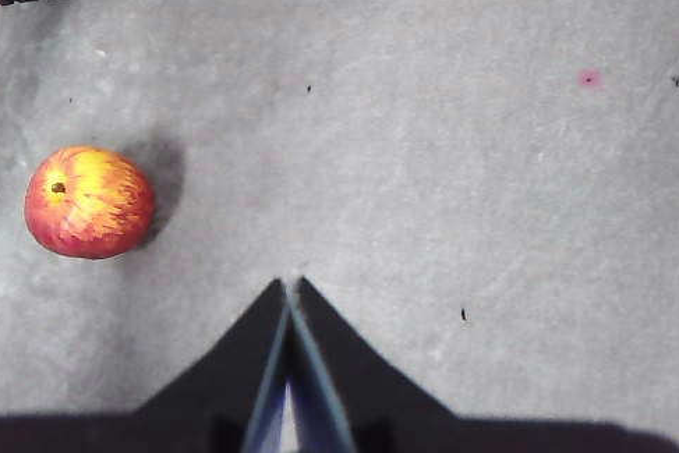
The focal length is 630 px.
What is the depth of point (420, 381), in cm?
31.8
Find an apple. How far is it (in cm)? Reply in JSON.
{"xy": [89, 202], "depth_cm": 38.1}
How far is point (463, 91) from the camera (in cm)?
34.3
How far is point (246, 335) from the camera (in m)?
0.10
